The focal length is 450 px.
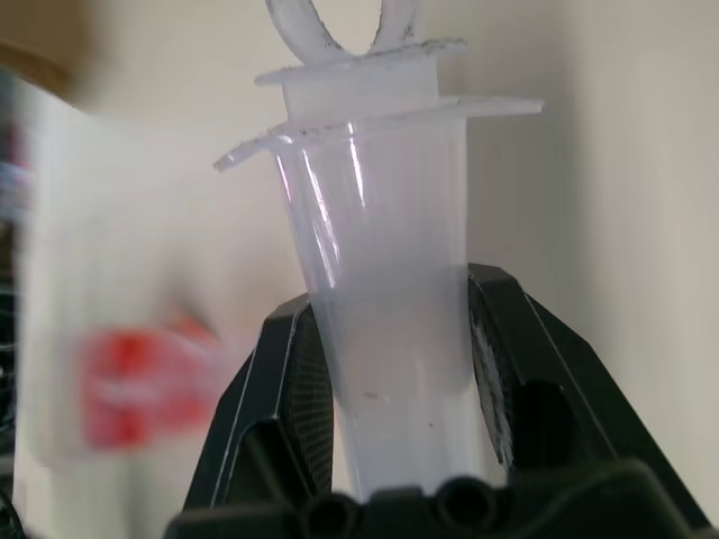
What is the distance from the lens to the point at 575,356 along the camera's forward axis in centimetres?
6.3

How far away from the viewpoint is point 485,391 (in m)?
0.077

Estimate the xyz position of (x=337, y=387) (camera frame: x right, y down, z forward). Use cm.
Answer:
(-0.3, 2.4, 8.9)

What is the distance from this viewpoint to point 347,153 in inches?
2.86

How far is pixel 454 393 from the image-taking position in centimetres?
8.8

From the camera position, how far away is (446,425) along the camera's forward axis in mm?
90

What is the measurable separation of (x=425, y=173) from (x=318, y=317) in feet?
0.110

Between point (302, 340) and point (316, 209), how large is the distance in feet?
0.075

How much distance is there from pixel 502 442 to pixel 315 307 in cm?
4.0

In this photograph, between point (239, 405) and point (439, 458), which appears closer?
point (239, 405)

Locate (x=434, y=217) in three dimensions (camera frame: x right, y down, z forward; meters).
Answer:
(0.014, -0.009, 0.077)

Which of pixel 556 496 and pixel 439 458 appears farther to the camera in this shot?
pixel 439 458

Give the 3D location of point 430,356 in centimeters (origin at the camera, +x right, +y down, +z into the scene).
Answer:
(1.5, 1.7, 8.5)

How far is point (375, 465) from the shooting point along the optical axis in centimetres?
9.1

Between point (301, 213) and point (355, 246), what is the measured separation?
12 mm

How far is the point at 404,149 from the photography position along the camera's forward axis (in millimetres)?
73

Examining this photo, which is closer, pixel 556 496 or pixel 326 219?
pixel 556 496

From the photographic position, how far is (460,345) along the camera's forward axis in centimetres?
8.5

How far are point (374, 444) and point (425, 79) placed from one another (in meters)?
0.070

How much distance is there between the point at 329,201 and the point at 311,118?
1.4 cm

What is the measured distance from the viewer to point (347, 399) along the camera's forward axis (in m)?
0.089
